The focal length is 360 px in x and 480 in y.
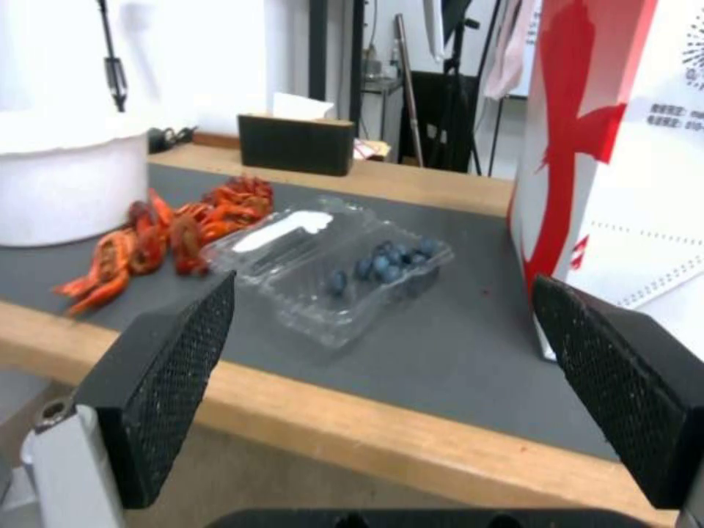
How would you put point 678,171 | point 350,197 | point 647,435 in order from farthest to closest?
point 350,197, point 678,171, point 647,435

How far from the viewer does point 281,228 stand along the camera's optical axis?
1.295 ft

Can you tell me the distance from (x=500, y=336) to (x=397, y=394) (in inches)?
4.89

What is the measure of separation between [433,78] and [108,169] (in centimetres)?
241.1

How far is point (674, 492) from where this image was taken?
7.3 centimetres

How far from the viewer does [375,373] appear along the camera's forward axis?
28.6 cm

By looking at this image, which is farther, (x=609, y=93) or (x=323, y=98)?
(x=323, y=98)

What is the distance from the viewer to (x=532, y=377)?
0.29 m

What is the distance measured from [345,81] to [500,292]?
110.0 cm

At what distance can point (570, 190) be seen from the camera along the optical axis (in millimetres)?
288

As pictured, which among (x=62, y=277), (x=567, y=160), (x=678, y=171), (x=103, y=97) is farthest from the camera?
(x=103, y=97)

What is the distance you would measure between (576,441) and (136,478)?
271 mm

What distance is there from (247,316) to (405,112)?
247.4cm

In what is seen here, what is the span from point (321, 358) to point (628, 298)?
9.71 inches

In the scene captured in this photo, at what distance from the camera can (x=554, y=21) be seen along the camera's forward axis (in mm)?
321

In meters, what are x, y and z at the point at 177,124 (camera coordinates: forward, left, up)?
(0.929, 0.467, 0.282)

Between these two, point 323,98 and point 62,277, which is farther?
point 323,98

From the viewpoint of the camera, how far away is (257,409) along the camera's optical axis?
0.825ft

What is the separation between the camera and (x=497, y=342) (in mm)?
328

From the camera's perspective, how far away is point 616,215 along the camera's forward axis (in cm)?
26.1

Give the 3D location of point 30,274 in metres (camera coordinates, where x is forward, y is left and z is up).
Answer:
(0.366, 0.338, -0.006)

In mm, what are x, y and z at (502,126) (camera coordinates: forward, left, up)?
(2609, -1099, 777)

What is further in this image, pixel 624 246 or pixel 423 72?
pixel 423 72
